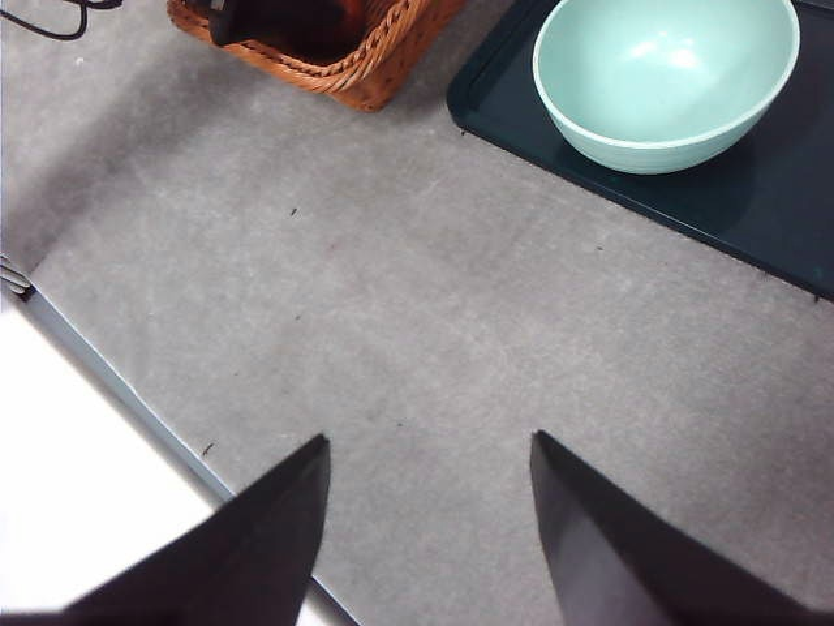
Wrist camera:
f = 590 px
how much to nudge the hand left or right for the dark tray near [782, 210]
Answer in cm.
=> That's 17.7 cm to the right.
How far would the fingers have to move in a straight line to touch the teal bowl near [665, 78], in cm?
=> About 30.4 cm from the teal bowl near [665, 78].
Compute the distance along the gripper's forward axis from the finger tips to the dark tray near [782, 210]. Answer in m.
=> The dark tray near [782, 210]: 0.189 m.
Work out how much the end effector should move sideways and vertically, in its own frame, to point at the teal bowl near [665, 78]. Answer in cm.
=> You'd move 13.7 cm to the right and 7.4 cm up.
